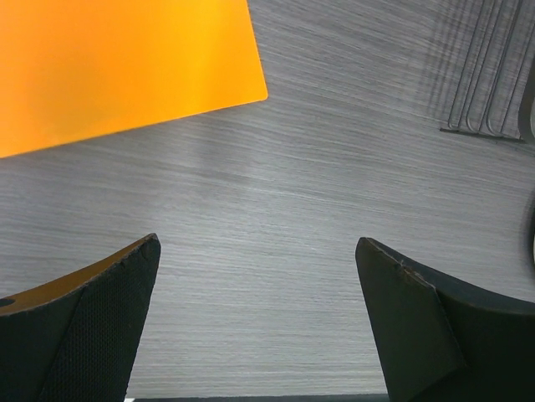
[request] If the gripper moves 11 centimeters in the direction it points, is it still short of the orange board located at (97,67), or not? (yes/no)
[reply] yes
[request] Test item: indicate whether the orange board is located left or right of the gripper.
[reply] left
